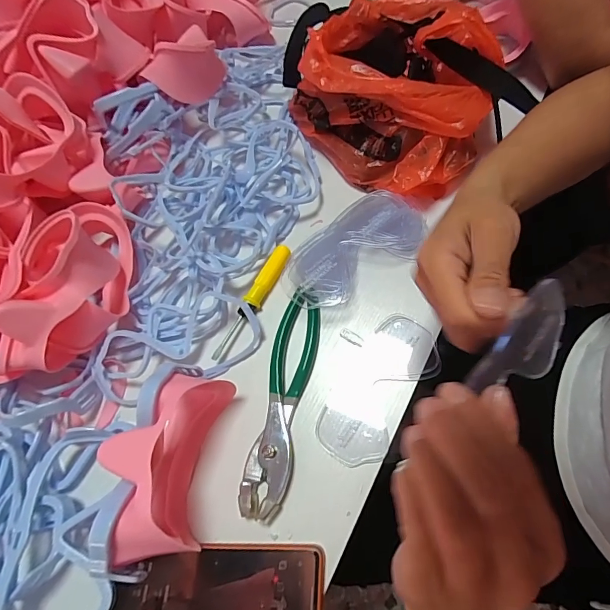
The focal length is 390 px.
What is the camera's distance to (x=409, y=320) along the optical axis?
1.203 ft

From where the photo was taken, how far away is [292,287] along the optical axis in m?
0.385

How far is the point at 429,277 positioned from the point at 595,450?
0.896 ft

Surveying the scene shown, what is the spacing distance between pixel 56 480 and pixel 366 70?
1.524ft

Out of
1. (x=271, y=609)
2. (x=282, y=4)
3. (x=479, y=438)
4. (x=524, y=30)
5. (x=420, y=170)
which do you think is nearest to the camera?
(x=479, y=438)

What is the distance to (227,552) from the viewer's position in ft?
1.049

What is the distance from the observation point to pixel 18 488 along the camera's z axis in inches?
14.16

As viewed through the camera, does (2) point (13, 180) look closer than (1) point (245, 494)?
No

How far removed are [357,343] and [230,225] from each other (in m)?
0.184

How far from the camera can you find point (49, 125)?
1.567ft

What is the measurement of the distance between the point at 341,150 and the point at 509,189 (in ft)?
0.722

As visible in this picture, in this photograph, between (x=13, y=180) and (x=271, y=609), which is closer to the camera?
(x=271, y=609)

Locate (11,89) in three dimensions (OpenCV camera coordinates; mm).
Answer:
(-283, -216, 427)

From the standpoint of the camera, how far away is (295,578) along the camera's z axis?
0.992 feet

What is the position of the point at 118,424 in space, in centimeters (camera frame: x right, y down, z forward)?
(-15.9, 10.5, 38.0)

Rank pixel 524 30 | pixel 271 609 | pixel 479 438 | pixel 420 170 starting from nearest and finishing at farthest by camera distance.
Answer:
pixel 479 438, pixel 271 609, pixel 420 170, pixel 524 30

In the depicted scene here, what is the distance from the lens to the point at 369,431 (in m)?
0.336

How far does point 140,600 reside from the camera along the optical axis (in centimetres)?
32.1

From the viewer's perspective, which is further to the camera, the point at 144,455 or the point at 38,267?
the point at 38,267

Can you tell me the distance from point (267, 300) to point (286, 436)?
0.133 m

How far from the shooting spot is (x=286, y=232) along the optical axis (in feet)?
1.415

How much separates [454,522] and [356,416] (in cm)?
21.3

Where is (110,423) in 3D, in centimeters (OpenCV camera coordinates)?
(-16.7, 10.5, 38.5)
